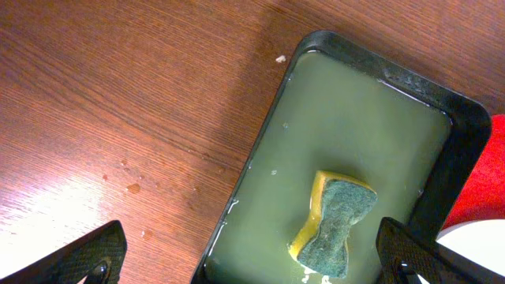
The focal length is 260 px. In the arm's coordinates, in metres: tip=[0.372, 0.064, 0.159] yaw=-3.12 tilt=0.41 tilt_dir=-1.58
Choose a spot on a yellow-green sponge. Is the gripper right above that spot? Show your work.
Yellow-green sponge: pixel (342, 196)
Spot straight below the gripper: (250, 168)
Gap right in the picture ≈ 0.087 m
Gap up in the picture ≈ -0.023 m
Picture right, in the arm's axes = (cos(yaw), sin(yaw)) = (cos(-3.12), sin(-3.12)) = (-1.000, -0.022)
Picture up, in the arm's axes = (-sin(yaw), cos(yaw)) = (0.022, -1.000)
Move = gap right * picture right + gap up * picture up = 0.087 * (-1.000, -0.022) + (-0.023) * (0.022, -1.000) = (-0.088, 0.021) m
Target = tip + move = (0.372, 0.064) + (-0.088, 0.021) = (0.284, 0.085) m
Distance to move = sqrt((-0.088)^2 + 0.021^2) = 0.090 m
Lined up (within 0.02 m)? 0.090 >= 0.02, so no
